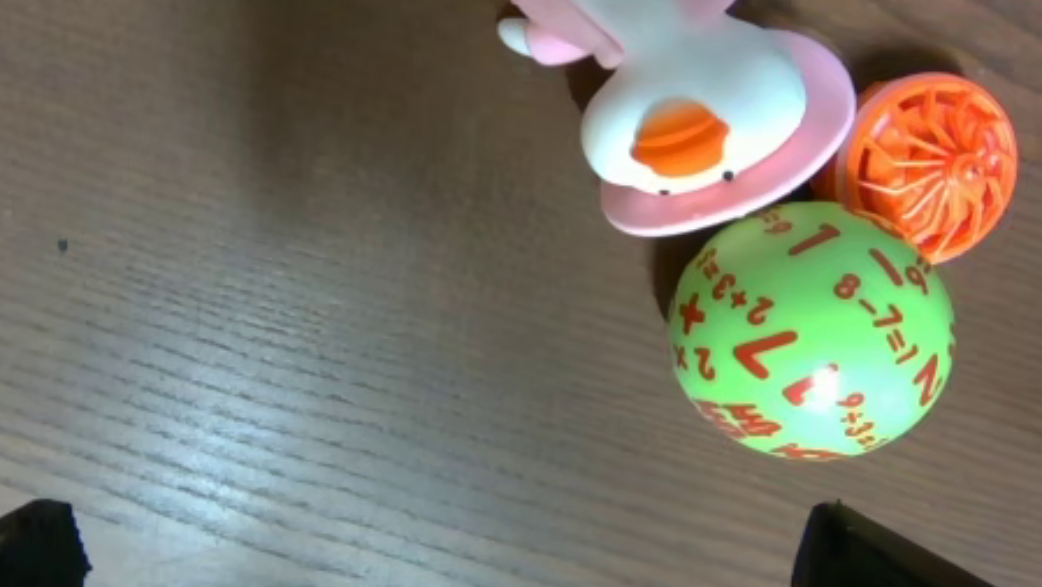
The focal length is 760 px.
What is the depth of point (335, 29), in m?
0.204
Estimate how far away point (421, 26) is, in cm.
20.6
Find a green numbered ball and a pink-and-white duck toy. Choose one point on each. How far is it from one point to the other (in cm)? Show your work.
Green numbered ball: pixel (808, 314), depth ≈ 16.6 cm
Pink-and-white duck toy: pixel (722, 110), depth ≈ 16.7 cm
Offset in the image plane ≈ 4.9 cm
Depth offset = 16.7 − 16.6 = 0.1 cm
Straight-line distance = √(offset in the image plane² + depth offset²) = √(4.9² + 0.1²) = 4.9 cm
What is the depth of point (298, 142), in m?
0.208
